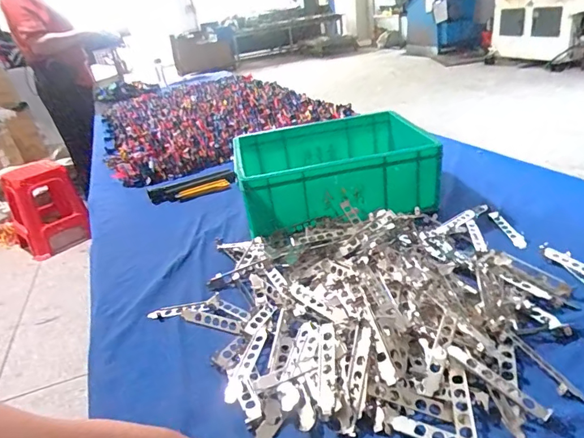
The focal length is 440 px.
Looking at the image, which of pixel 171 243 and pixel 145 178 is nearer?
pixel 171 243

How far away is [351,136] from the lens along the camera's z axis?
3.722 ft

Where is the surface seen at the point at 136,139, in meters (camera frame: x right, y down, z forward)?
(-0.606, -0.309, 1.715)

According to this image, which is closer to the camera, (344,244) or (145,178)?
(344,244)

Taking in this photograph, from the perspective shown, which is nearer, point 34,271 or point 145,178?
point 145,178

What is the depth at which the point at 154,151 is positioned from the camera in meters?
1.503

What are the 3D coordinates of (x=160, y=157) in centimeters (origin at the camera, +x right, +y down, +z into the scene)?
(-42.7, -20.1, 143.0)

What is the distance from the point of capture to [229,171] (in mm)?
1272

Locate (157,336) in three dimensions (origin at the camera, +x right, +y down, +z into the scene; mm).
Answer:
(-207, 181, 679)

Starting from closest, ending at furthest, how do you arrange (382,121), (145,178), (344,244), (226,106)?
1. (344,244)
2. (382,121)
3. (145,178)
4. (226,106)

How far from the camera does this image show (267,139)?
1110mm

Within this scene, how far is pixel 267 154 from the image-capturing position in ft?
3.687

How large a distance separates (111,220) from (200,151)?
44.1 cm

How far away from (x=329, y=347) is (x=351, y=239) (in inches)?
10.33

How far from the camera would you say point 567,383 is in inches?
19.61

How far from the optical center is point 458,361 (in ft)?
1.724

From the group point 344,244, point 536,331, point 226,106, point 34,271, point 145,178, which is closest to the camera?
point 536,331

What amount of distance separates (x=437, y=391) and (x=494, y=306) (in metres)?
0.158

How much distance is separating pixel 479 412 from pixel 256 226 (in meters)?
0.549

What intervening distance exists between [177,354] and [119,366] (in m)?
0.082

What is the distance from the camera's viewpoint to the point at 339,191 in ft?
2.891

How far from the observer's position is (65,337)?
2035 mm
